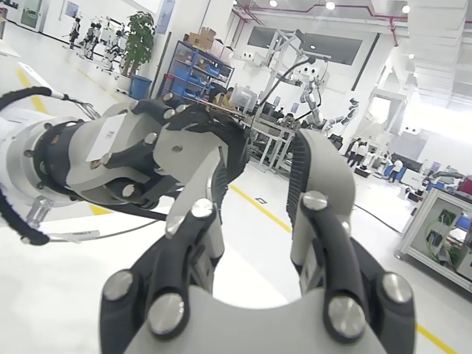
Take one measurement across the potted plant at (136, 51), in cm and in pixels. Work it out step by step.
Physical size ≈ 56.4 cm
Edges: (124, 49), (151, 54)
Apparent size = √((151 - 124)² + (54 - 49)²) = 27 px
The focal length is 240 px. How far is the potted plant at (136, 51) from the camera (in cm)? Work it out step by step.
Depth = focal length × physical size / apparent size = 240 × 56.4 / 27 = 501.3 cm
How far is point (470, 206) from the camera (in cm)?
258.4
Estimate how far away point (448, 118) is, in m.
6.32
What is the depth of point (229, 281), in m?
0.50
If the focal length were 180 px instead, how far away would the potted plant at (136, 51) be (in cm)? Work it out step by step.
Depth = focal length × physical size / apparent size = 180 × 56.4 / 27 = 376.0 cm
